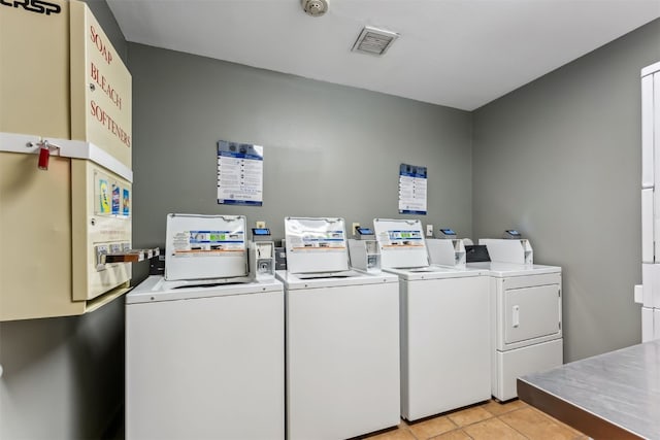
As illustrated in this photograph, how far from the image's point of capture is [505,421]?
1.95m

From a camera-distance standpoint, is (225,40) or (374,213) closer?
(225,40)

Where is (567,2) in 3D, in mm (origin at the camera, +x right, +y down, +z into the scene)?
(1391, -1274, 1725)

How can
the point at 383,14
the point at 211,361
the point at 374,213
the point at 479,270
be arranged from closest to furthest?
1. the point at 211,361
2. the point at 383,14
3. the point at 479,270
4. the point at 374,213

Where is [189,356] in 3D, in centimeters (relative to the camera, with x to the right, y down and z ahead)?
(-70, 68, 146)

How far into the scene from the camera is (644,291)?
1727 millimetres

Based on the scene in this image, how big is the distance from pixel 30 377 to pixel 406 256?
2330mm

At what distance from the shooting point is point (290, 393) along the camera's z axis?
1650 millimetres

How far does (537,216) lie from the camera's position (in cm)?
259

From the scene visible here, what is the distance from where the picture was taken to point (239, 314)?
5.11ft

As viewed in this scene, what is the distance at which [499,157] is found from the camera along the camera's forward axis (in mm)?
2949

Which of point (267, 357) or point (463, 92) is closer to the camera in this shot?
point (267, 357)

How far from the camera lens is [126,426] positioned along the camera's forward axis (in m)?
1.37

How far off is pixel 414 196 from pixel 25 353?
9.27 ft

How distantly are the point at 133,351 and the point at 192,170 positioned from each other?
1332mm

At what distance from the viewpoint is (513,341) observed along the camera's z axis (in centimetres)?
218

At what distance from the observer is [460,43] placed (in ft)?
6.95

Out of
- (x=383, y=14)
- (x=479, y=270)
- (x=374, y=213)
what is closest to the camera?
(x=383, y=14)

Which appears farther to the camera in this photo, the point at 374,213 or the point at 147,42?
the point at 374,213

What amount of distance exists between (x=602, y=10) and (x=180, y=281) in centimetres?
305

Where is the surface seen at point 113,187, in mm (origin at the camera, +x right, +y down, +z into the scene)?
(-869, -133, 1185)

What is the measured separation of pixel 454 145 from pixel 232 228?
248cm

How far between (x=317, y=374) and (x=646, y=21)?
3022 millimetres
